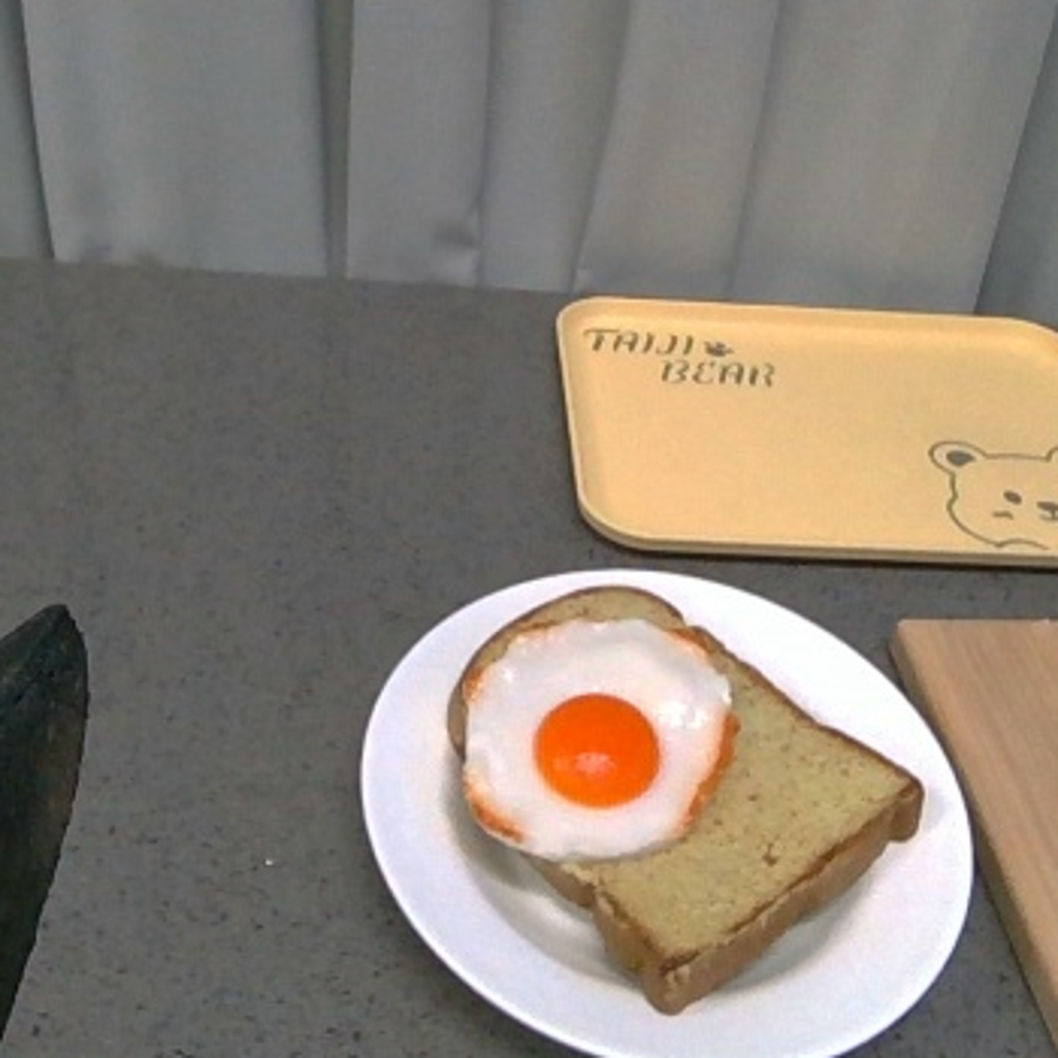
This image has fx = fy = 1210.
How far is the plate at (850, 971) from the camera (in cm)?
38.5
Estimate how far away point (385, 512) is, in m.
0.57
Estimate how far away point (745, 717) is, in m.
0.39
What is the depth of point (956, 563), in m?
0.56
